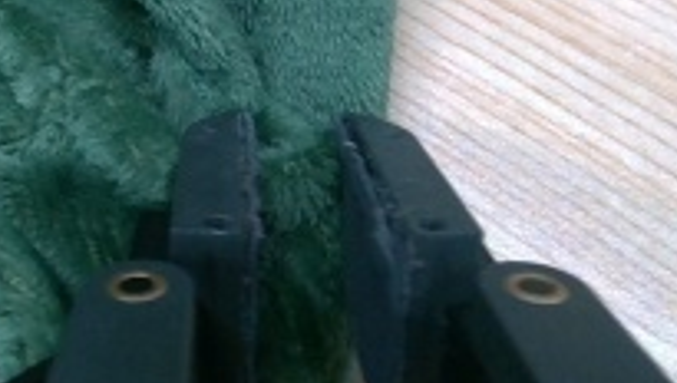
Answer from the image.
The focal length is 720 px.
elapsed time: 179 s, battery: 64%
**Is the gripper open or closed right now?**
Partly open

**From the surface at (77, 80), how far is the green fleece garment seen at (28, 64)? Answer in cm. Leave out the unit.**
0.8

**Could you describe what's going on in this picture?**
Two dark gripper fingers reach over a fluffy green piece of fabric, which fills the left and middle of the view. The fabric lies on a pale surface with a striped, wood-like grain, visible on the right.

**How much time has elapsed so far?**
The elapsed time is 179 seconds.

